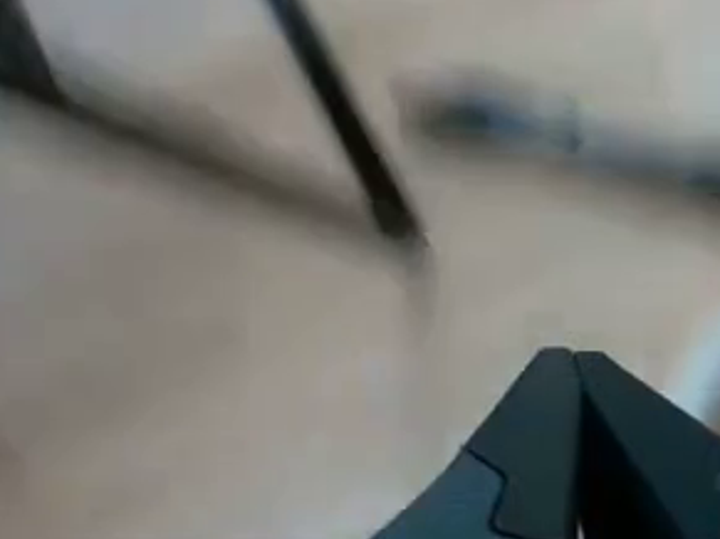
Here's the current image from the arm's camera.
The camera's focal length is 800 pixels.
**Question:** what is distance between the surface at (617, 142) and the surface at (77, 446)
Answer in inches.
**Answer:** 7.5 inches

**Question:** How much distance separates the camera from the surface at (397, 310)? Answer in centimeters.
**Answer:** 23.3 centimeters

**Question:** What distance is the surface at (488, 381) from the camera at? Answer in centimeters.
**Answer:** 21.9 centimeters

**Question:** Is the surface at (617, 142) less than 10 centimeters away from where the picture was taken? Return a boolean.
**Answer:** False

